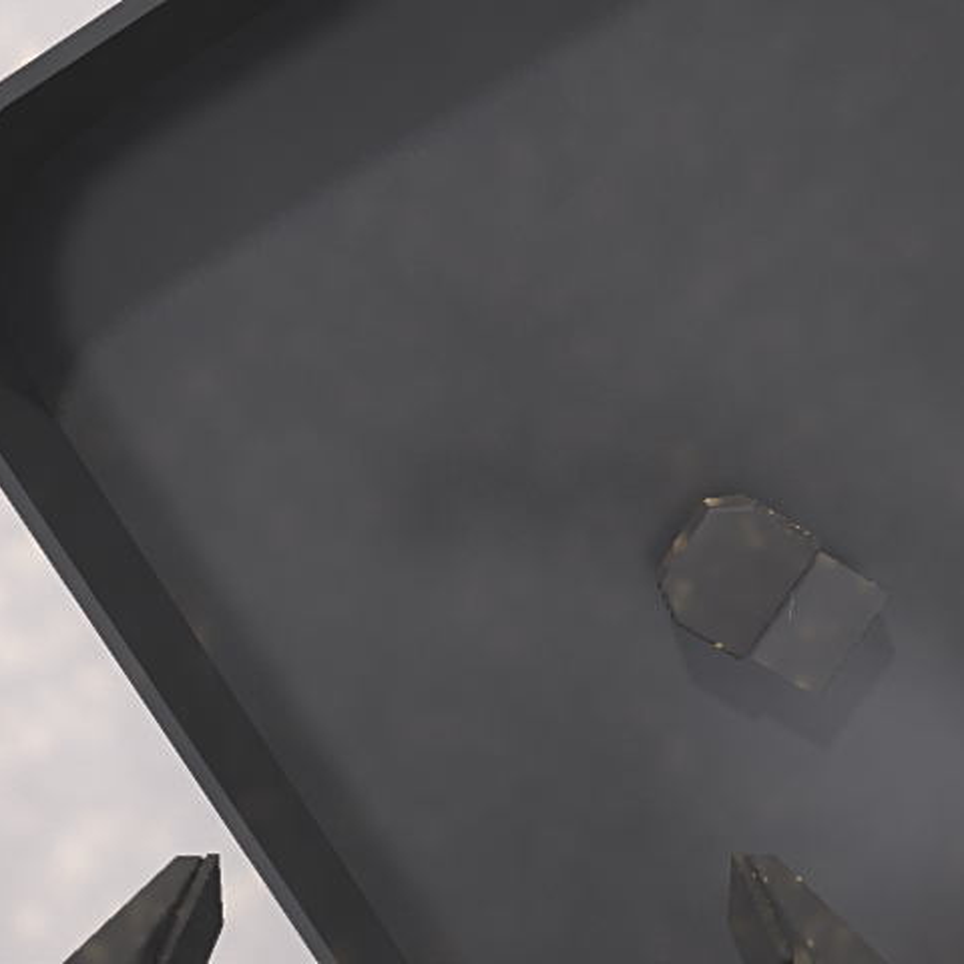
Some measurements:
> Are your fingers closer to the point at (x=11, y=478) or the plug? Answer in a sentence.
Go with the plug.
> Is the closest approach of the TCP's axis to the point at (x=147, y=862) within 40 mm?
no
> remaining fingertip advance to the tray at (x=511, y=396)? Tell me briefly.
75 mm or so.
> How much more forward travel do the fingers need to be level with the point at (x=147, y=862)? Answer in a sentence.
The point at (x=147, y=862) is 81 mm ahead.
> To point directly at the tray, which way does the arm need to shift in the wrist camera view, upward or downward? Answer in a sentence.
Shift up.
